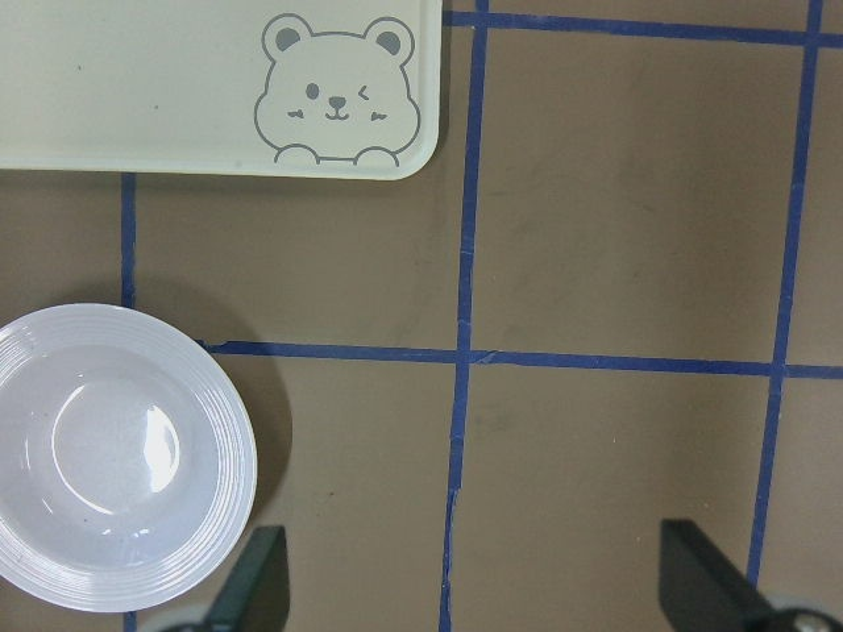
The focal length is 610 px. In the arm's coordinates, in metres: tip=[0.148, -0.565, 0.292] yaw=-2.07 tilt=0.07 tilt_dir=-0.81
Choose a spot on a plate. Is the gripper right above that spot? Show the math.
Plate: at (129, 461)
Going straight down, the gripper lands at: (434, 374)
Error right in the picture ~ -0.227 m
Error up in the picture ~ -0.059 m
Picture right, in the arm's axes = (cos(yaw), sin(yaw)) = (cos(-2.07), sin(-2.07)) = (-0.479, -0.878)
Picture up, in the arm's axes = (-sin(yaw), cos(yaw)) = (0.878, -0.479)
Move = error right * picture right + error up * picture up = -0.227 * (-0.479, -0.878) + (-0.059) * (0.878, -0.479) = (0.057, 0.228) m
Goal = tip + move = (0.148, -0.565) + (0.057, 0.228) = (0.205, -0.337) m
Length of the move = sqrt(0.057**2 + 0.228**2) = 0.235 m
Lined up (within 0.02 m)? 0.235 >= 0.02, so no
